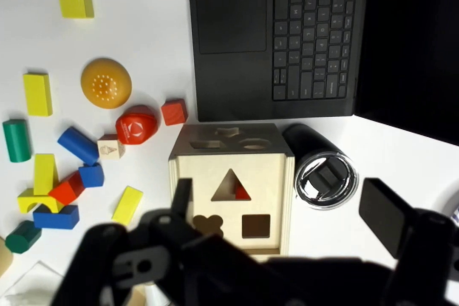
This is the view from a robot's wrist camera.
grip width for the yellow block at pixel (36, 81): 33 millimeters.
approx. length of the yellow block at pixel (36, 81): 58 millimeters.
